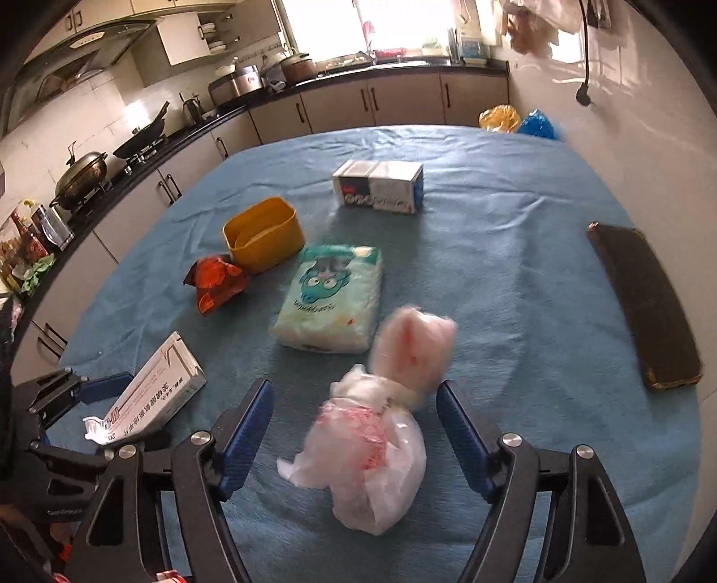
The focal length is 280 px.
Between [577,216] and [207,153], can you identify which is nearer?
[577,216]

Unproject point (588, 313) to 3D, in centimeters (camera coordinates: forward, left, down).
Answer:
(13.5, -15.8, 0.2)

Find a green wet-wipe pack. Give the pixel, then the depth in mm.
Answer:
[332,296], 159 mm

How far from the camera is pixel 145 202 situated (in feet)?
2.644

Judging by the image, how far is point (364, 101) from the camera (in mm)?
1101

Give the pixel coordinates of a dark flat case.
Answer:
(645, 305)

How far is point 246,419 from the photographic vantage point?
3.31 inches

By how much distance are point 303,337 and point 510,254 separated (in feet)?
0.519

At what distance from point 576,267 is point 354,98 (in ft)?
4.640

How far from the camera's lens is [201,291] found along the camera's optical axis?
0.598ft

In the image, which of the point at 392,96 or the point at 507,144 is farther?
the point at 392,96

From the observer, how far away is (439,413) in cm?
10.7

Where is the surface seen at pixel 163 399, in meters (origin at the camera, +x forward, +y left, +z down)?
(0.145, 0.127, 0.059)

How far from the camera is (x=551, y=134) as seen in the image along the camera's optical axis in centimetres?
50.1

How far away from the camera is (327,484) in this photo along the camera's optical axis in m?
0.088

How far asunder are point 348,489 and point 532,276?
174 millimetres

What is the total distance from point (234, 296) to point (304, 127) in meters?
1.491

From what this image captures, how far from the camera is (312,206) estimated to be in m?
0.271

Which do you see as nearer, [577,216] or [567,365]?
[567,365]
